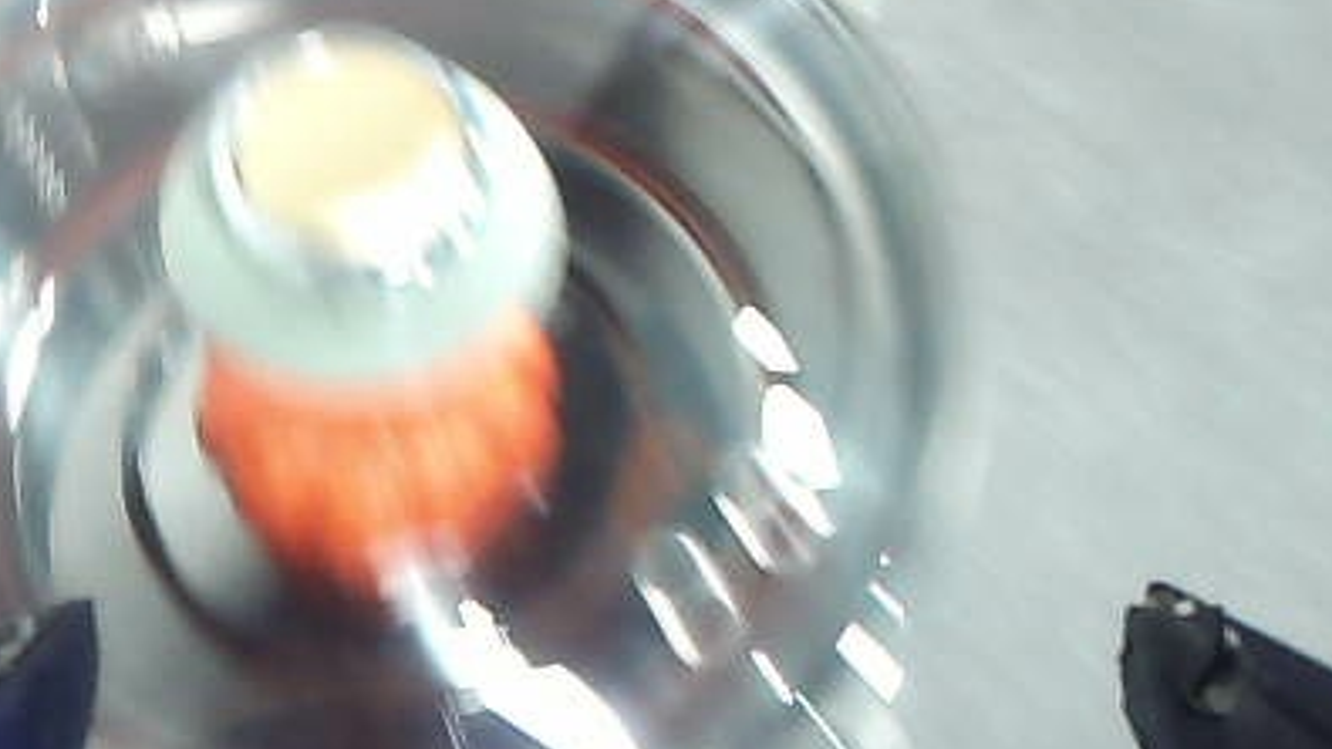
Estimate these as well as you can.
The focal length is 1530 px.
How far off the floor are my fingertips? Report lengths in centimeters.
29.6cm
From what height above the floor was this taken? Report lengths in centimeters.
42.9cm
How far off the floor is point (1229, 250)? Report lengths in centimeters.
0.0cm
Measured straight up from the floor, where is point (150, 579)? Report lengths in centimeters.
3.3cm
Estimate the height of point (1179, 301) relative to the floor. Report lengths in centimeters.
0.0cm
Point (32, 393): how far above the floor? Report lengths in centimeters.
6.9cm
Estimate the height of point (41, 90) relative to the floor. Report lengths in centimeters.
12.7cm
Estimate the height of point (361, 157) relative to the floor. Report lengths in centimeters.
19.4cm
